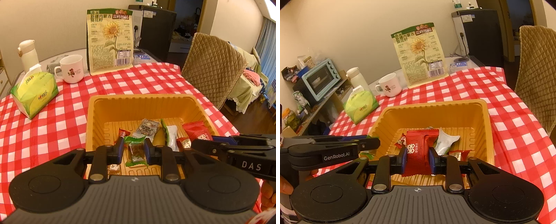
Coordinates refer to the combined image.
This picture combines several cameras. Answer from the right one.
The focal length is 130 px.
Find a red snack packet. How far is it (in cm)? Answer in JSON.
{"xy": [418, 151], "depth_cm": 13.4}
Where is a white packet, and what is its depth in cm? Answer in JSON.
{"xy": [445, 141], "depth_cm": 27.3}
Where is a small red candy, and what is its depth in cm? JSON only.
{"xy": [400, 142], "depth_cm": 31.5}
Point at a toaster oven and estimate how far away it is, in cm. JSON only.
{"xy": [319, 79], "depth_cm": 93.9}
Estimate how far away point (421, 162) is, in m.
0.129
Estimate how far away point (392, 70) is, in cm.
122.6
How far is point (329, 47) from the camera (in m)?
0.971
